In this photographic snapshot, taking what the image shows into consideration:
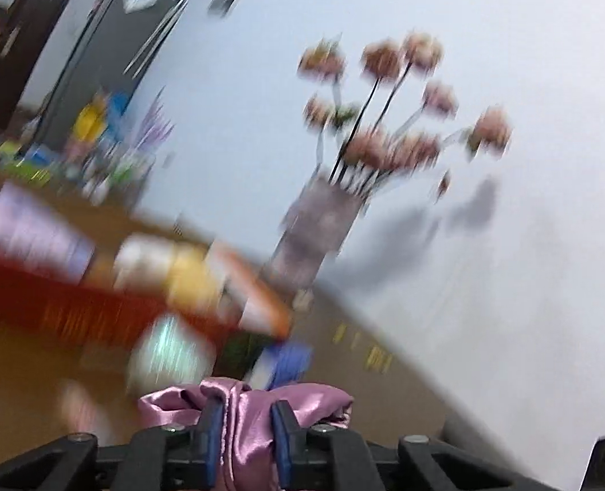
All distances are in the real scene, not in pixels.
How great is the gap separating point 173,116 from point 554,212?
6.459ft

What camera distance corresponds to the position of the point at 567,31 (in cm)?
79.5

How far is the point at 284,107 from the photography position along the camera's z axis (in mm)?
1491

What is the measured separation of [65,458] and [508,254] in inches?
34.21

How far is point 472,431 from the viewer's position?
663mm

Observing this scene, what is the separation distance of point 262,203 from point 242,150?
30.0 centimetres

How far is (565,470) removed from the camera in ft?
1.929

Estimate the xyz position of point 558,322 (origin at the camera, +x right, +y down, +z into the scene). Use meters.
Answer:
(0.484, 0.125, 0.692)

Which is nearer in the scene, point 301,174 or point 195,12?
point 301,174

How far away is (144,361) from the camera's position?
0.288 meters

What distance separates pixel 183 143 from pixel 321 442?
80.73 inches

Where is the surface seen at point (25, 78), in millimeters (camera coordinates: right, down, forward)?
(-2823, -1905, 3609)

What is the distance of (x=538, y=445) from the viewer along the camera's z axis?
640 millimetres

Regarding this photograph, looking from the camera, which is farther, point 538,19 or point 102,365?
point 538,19

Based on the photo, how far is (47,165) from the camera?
2.505m

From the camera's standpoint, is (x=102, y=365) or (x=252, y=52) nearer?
(x=102, y=365)

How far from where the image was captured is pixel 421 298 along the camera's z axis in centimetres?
91.5
